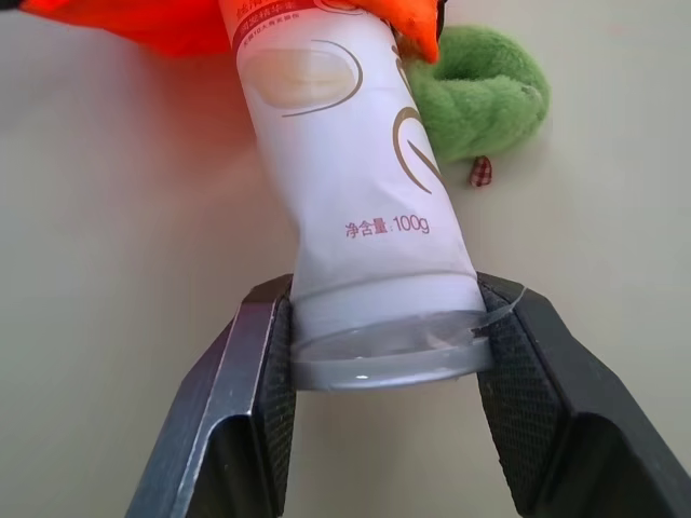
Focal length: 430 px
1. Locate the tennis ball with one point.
Tennis ball not found.
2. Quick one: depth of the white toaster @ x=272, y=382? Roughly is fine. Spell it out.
White toaster not visible.
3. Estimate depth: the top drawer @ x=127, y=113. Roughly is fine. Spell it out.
Top drawer not found.
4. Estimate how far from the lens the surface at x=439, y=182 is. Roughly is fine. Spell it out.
Nine centimetres.
